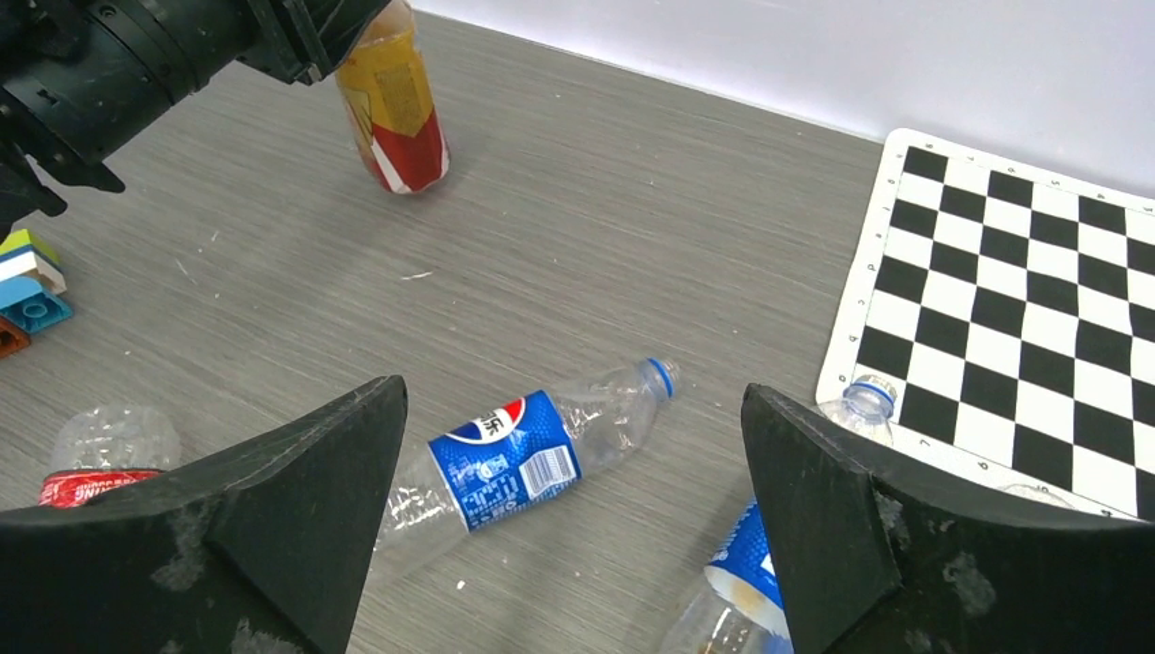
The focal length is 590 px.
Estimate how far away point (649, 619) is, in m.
0.342
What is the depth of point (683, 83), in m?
0.638
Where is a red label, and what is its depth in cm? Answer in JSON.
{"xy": [70, 487], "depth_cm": 32.5}
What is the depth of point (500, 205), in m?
0.521
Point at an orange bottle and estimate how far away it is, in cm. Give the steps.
Position in the image: (383, 81)
Edge pixels: (348, 111), (429, 90)
Size in the image = √((429 − 348)² + (111 − 90)²) = 84 px
Real size ≈ 6.2 cm
Depth = focal length × real size / size in the image = 590 × 6.2 / 84 = 43.5 cm
